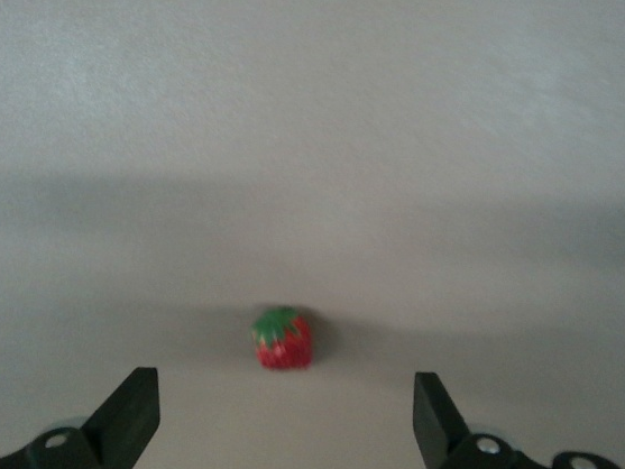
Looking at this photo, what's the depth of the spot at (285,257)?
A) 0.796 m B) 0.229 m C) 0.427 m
B)

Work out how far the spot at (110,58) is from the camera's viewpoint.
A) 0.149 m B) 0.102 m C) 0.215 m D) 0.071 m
C)

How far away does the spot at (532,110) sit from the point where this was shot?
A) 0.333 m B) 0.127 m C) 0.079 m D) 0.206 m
D)

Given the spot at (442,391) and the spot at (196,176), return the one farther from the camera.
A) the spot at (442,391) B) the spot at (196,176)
B)

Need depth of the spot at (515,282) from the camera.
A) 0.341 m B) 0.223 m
B)

